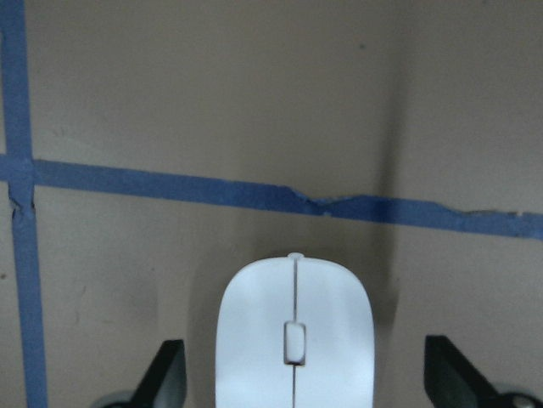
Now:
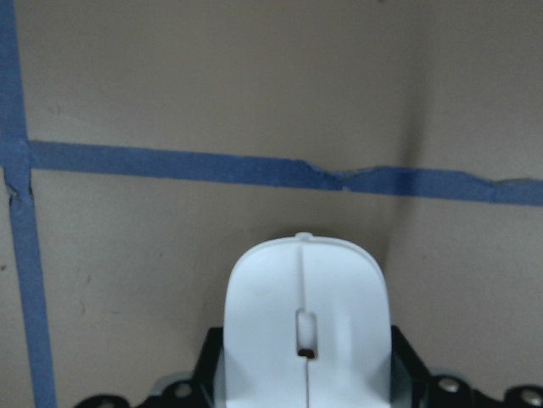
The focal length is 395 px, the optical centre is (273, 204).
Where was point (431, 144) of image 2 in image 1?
[406, 176]
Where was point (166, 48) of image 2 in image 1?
[165, 80]
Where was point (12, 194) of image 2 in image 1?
[15, 208]
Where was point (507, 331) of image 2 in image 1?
[475, 350]
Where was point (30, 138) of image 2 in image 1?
[34, 157]
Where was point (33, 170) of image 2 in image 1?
[36, 186]
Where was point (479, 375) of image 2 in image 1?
hidden
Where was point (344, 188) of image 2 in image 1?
[325, 213]
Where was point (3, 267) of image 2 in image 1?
[3, 275]
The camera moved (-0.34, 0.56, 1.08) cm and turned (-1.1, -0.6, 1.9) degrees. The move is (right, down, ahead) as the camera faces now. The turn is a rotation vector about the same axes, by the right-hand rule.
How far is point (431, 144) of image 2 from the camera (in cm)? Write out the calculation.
Match in image 1: (406, 176)
Lens distortion: small
Without the rotation = (406, 176) rotated by (1.1, 0.6, -1.9) degrees = (410, 164)
Disparity in x = 410 - 431 = -21 px
Pixels from centre = 410 - 273 = 137 px
Depth = (focal length * move right - pixels from centre * move ahead) / disparity = (395 * (-0.34) - 137 * 1.08) / (-21) = (-134.3 - 147.96) / (-21) = -282.26 / (-21) = 13.4 cm
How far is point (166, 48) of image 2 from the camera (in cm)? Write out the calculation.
Match in image 1: (165, 80)
Lens distortion: small
Without the rotation = (165, 80) rotated by (1.1, 0.6, -1.9) degrees = (165, 76)
Disparity in y = 76 - 48 = 28 px
Pixels from centre = 76 - 204 = -128 px
Depth = (focal length * move down - pixels from centre * move ahead) / disparity = (395 * 0.56 - (-128) * 1.08) / 28 = (221.2 - (-138.24)) / 28 = 359.44 / 28 = 12.8 cm
